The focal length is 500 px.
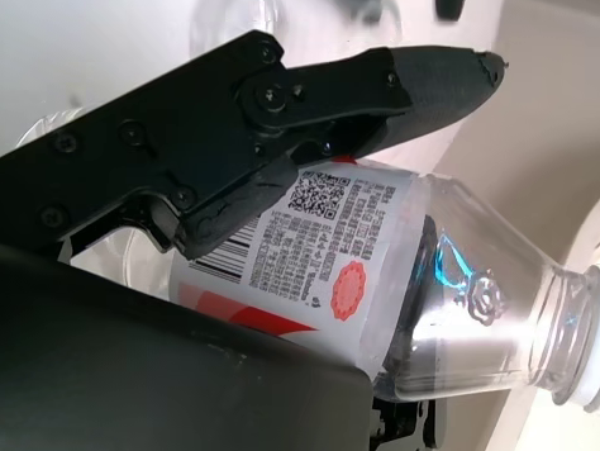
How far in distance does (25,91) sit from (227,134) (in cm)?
13.7

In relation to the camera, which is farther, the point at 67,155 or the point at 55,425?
the point at 67,155

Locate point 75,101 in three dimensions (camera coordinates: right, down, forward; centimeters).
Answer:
(-8.7, -4.8, 20.3)

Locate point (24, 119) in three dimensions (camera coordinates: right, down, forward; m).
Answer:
(-0.099, -0.038, 0.189)

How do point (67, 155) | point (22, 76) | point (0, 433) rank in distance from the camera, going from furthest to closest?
point (22, 76)
point (67, 155)
point (0, 433)

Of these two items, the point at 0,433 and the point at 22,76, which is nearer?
the point at 0,433

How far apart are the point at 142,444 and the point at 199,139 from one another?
1.79 inches

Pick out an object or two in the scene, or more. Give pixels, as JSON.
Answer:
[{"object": "printed label", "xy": [318, 251]}]

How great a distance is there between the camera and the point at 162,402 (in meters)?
0.061

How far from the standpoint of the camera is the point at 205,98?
0.084 meters

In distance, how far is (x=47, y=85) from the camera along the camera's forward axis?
19.1cm

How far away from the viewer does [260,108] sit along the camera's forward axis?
0.277 feet

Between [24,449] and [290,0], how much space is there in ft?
0.937

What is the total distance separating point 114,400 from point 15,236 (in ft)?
0.095

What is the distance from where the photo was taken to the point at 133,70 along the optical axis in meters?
0.219

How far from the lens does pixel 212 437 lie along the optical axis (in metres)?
0.066

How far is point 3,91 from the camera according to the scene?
0.587 feet

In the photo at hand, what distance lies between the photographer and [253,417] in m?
0.071
